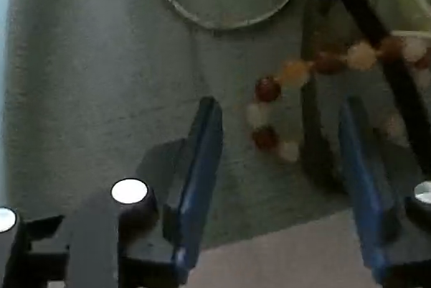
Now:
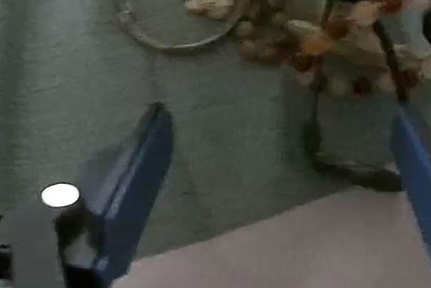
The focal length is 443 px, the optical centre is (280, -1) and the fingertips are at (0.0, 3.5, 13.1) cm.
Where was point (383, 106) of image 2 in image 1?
out of view
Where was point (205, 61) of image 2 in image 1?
[253, 40]
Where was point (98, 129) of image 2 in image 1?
[135, 112]
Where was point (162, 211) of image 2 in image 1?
[215, 206]
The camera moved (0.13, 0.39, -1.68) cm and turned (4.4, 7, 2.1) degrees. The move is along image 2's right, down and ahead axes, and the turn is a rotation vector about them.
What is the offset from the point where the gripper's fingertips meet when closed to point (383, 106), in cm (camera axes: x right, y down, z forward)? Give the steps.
Match in image 1: out of view, so can't triangulate
Depth: about 18.0 cm
Right of the camera: about 4.4 cm
Down from the camera: about 4.5 cm
Offset = (right, down, depth) - fingertips = (4.4, 4.5, 18.0) - (0.0, 3.5, 13.1) = (4.4, 1.0, 4.9) cm
Would closing now pinch that exact spot? no
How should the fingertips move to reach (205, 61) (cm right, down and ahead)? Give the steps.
Match in image 1: (253, 40)
Lens distortion: small
Without the rotation = (253, 40) rotated by (-4.4, -7, -2.1) degrees = (200, 78)
Disparity in y = 78 - 61 = 17 px
Pixels from centre = 78 - (-1) = 79 px
Depth = (focal length * move down - pixels from centre * move ahead) / disparity = (443 * 0.39 - 79 * (-1.68)) / 17 = (172.77 - (-132.72)) / 17 = 305.49 / 17 = 18.0 cm
Right of the camera = (x - centre x) * depth / focal length = (205 - 280) * 18.0 / 443 = -3.0 cm
Down from the camera = (y - centre y) * depth / focal length = (61 - (-1)) * 18.0 / 443 = 2.5 cm
Offset = (right, down, depth) - fingertips = (-3.0, 2.5, 18.0) - (0.0, 3.5, 13.1) = (-3.0, -1.0, 4.9) cm
Would closing now pinch that exact spot? no
